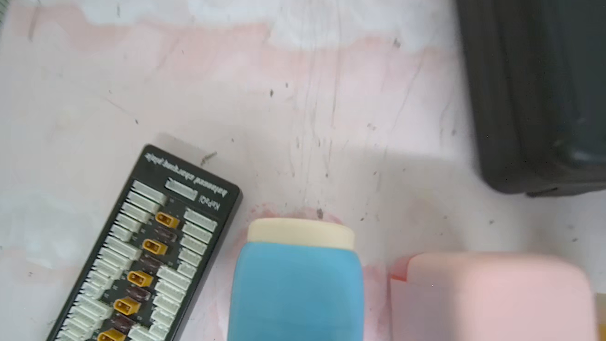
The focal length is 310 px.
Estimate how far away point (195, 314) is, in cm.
19.4
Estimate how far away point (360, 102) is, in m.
0.21
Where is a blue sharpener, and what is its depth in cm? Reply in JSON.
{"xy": [294, 325], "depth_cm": 11.1}
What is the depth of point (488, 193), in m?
0.20
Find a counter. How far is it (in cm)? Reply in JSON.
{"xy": [313, 101], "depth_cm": 21.5}
